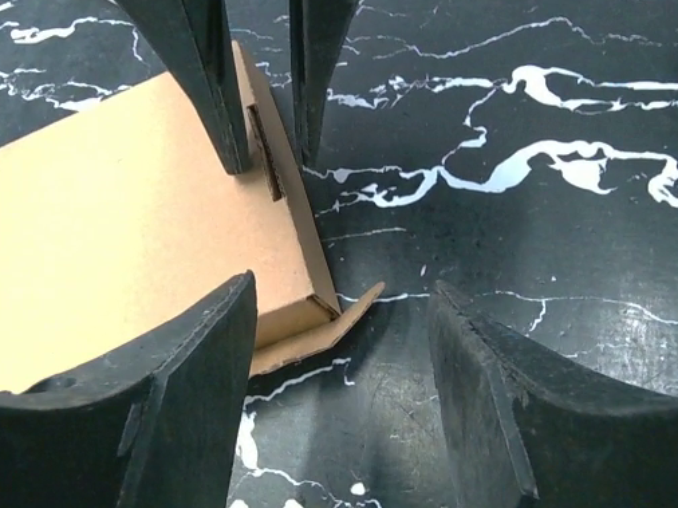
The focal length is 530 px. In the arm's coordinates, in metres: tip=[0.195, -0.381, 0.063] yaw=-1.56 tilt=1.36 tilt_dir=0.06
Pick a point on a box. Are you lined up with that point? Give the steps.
Box: at (79, 236)
Spot straight below the gripper: (372, 342)
Error right in the image ≈ -0.112 m
Error up in the image ≈ 0.039 m
Image right, in the arm's axes = (cos(yaw), sin(yaw)) = (cos(-1.56), sin(-1.56)) = (0.011, -1.000)
Image up, in the arm's axes = (-sin(yaw), cos(yaw)) = (1.000, 0.011)
Move = error right · image right + error up · image up = -0.112 · (0.011, -1.000) + 0.039 · (1.000, 0.011) = (0.038, 0.112) m
Goal = tip + move = (0.195, -0.381) + (0.038, 0.112) = (0.233, -0.269) m
Distance to move = √(0.038² + 0.112²) = 0.118 m
Lined up (within 0.02 m)? 0.118 ≥ 0.02, so no
